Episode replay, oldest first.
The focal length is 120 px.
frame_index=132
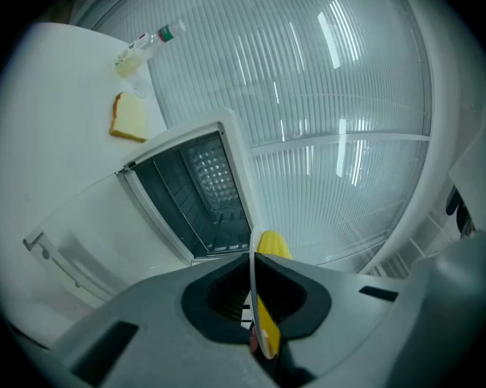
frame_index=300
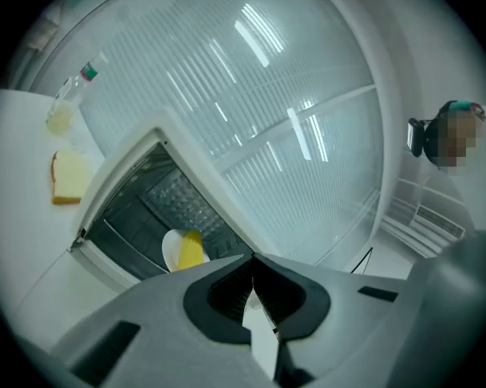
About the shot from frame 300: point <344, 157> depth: 0.54 m
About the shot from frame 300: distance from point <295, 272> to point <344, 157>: 0.76 m
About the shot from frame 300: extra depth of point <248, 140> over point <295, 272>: 0.32 m
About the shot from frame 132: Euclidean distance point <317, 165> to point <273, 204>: 0.26 m
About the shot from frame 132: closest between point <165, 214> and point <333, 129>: Point <165, 214>
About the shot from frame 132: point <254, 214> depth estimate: 0.21 m
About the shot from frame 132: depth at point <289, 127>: 0.37 m
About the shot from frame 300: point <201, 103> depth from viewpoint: 0.31 m
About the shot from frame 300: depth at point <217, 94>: 0.31 m
